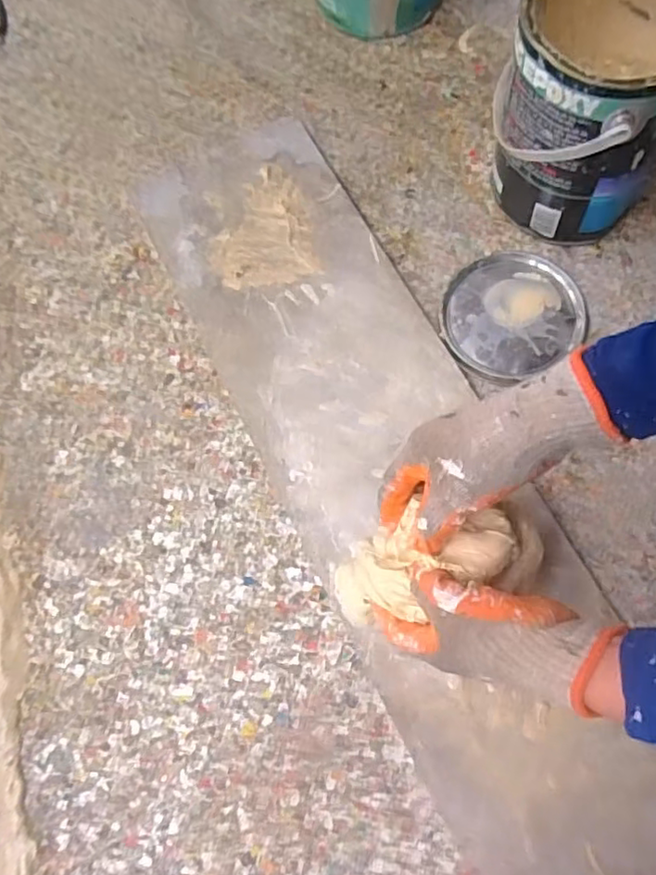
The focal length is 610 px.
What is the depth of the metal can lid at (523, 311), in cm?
63.4
